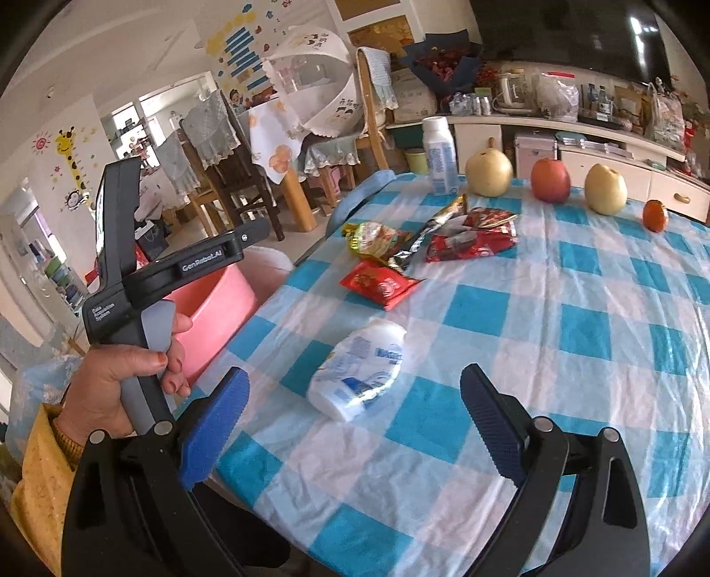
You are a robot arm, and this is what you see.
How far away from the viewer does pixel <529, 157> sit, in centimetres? Roughly 100.0 cm
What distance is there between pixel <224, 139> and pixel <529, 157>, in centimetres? Roughly 147.4 cm
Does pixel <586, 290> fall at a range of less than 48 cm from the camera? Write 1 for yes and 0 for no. 1
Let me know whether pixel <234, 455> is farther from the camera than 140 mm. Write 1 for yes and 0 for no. 1
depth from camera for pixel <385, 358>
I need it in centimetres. Roughly 21.0 cm
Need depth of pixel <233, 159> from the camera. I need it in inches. Roughly 48.7 in
